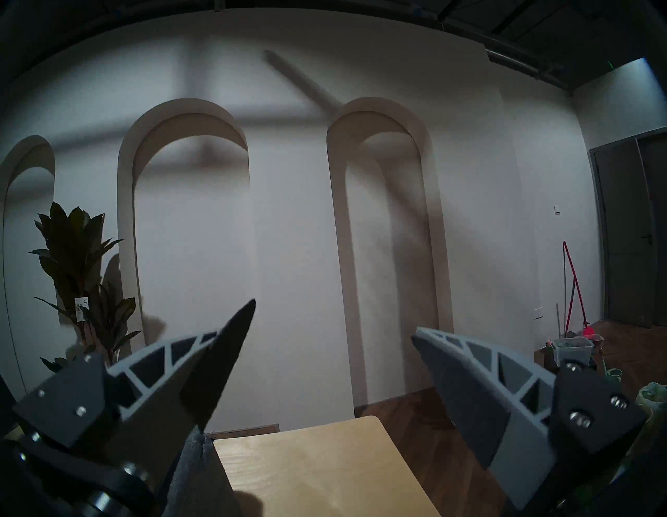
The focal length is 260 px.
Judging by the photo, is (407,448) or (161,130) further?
(161,130)

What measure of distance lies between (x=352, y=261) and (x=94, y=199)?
1686 millimetres

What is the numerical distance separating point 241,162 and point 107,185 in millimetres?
832

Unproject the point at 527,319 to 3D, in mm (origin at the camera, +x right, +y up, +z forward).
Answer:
(1635, -505, 1902)

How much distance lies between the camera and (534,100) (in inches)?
91.28

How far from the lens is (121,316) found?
124.5 cm

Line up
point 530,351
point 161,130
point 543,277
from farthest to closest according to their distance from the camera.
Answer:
point 543,277, point 530,351, point 161,130

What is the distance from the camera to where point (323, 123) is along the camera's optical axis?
5.228 feet

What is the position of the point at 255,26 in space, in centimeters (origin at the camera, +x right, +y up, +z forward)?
(-52.1, 162.6, 151.3)

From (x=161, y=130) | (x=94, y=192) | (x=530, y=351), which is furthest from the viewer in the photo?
(x=530, y=351)

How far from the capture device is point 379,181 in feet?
6.119

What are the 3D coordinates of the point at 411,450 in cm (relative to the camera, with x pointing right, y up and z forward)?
(45.7, -107.5, 128.3)

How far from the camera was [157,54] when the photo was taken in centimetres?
136.5

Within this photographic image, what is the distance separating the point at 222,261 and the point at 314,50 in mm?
1588

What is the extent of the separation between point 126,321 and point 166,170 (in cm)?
98.3

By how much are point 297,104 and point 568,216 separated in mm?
2931

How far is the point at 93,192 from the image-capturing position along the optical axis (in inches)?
50.27

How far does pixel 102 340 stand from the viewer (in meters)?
1.179

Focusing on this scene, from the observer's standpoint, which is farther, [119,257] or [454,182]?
[454,182]

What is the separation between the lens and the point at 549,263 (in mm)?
2235

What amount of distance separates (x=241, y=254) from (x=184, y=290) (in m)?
0.430

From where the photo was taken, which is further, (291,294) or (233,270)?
(233,270)

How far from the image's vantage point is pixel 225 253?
1.626 metres
